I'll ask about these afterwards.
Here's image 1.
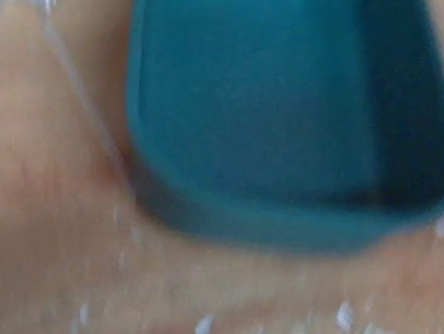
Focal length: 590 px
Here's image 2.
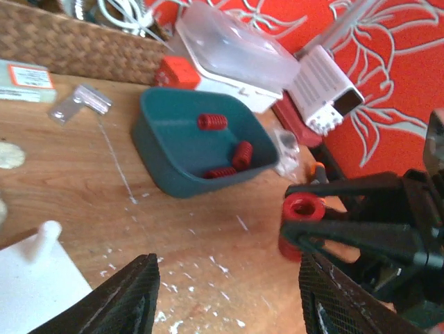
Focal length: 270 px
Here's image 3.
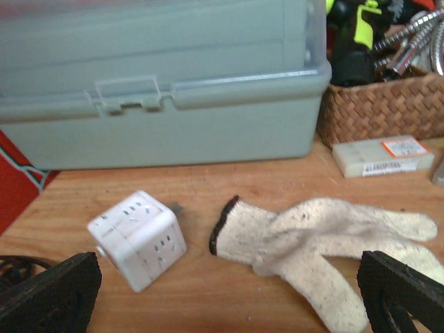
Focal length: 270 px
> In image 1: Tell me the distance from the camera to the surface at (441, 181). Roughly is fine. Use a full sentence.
The range from the camera to the surface at (441, 181) is 0.29m.
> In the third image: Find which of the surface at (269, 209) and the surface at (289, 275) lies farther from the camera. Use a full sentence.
Between the surface at (269, 209) and the surface at (289, 275), the greater distance from the camera belongs to the surface at (269, 209).
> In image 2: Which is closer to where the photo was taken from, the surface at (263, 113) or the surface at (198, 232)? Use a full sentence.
Of the surface at (198, 232) and the surface at (263, 113), the one nearer the lens is the surface at (198, 232).
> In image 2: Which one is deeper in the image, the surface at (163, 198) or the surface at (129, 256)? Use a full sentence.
Depth comparison of the surface at (129, 256) and the surface at (163, 198): the farther is the surface at (163, 198).
